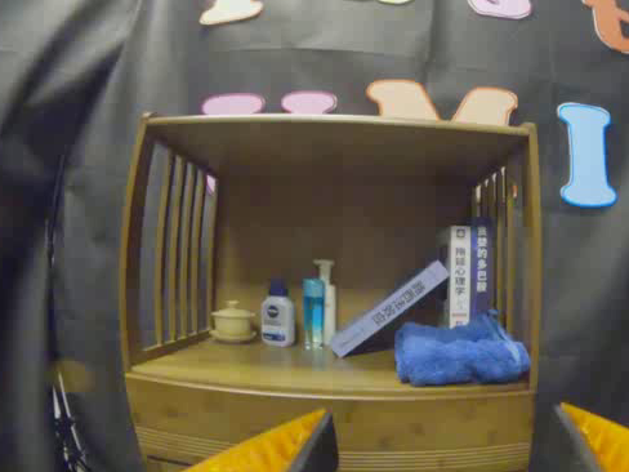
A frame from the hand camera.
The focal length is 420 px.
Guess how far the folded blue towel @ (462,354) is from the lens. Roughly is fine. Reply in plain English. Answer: In this image, the depth of the folded blue towel @ (462,354) is roughly 47cm.
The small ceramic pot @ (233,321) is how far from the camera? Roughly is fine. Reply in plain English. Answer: Looking through the camera, the small ceramic pot @ (233,321) is about 77cm away.
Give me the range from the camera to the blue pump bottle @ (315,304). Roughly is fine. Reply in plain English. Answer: The blue pump bottle @ (315,304) lies at roughly 78cm from the camera.
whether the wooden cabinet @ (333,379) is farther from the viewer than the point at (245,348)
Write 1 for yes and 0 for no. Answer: 0
